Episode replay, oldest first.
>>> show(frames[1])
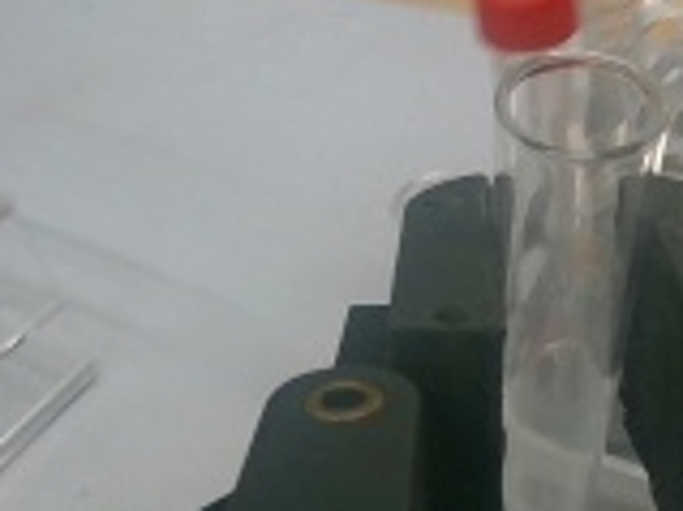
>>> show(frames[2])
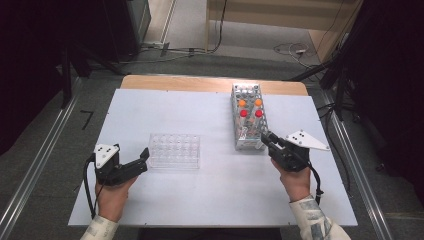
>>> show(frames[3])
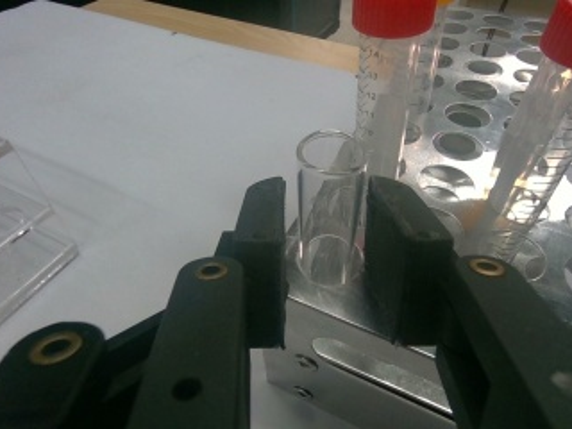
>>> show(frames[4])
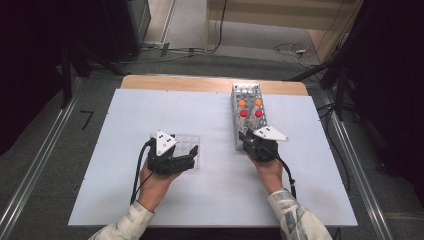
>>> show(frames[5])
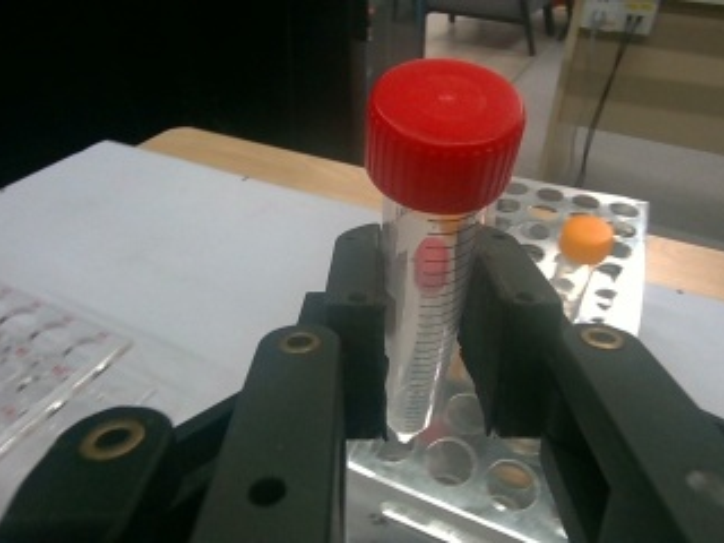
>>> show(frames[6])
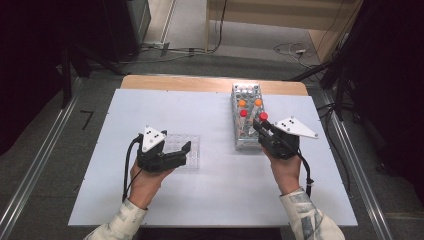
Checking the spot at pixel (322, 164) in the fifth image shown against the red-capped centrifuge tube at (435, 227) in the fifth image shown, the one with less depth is the red-capped centrifuge tube at (435, 227) in the fifth image shown.
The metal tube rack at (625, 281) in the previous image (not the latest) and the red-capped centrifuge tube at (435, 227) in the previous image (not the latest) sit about 0.228 m from each other.
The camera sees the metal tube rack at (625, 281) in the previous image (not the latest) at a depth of 0.255 m.
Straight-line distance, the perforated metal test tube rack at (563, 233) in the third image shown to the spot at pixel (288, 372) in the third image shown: 0.103 m.
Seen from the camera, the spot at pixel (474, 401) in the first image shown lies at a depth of 0.078 m.
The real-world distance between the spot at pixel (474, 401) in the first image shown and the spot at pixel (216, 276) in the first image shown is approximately 0.262 m.
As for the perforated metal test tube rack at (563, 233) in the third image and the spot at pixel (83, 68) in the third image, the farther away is the spot at pixel (83, 68) in the third image.
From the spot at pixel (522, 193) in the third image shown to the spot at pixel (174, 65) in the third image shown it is 0.318 m.
